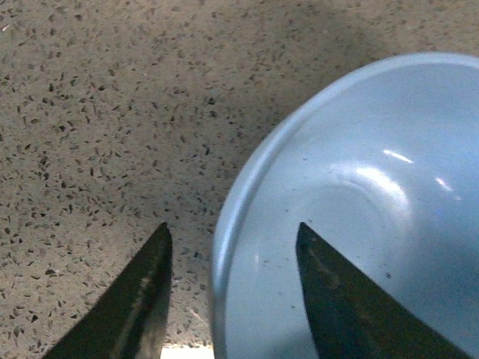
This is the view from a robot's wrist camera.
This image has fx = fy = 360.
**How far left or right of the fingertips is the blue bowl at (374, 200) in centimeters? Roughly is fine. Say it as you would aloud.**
right by six centimetres

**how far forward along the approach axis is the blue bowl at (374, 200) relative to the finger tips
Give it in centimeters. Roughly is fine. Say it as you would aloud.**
four centimetres

